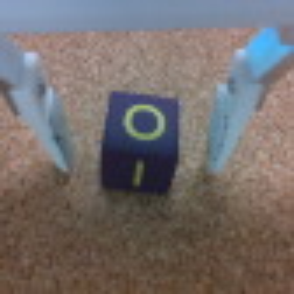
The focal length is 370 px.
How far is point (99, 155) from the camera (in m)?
0.197
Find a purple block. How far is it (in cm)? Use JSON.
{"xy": [141, 145], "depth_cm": 16.1}
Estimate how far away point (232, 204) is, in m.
0.187
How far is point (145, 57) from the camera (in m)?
0.248
